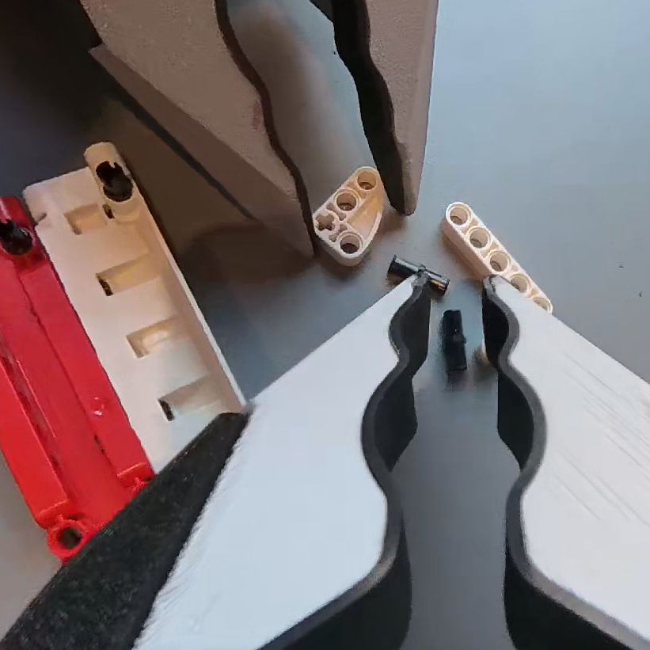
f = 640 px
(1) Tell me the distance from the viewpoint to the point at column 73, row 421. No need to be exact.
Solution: 16 cm
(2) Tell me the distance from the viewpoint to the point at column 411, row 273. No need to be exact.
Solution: 17 cm
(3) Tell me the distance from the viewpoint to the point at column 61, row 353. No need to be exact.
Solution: 16 cm
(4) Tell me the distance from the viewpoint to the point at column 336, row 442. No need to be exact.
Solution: 9 cm
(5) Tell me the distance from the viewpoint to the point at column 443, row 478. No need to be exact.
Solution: 16 cm
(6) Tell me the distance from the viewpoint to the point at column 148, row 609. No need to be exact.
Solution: 7 cm
